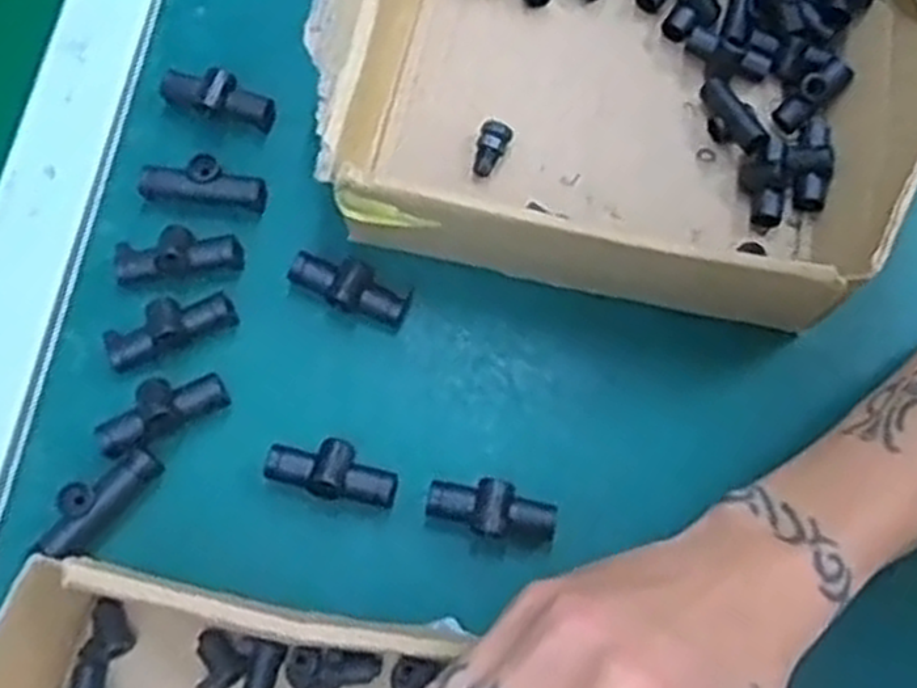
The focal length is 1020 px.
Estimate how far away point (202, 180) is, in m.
0.436
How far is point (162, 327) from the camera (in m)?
0.408
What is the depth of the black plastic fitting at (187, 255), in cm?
43.1
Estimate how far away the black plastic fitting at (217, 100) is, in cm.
45.8
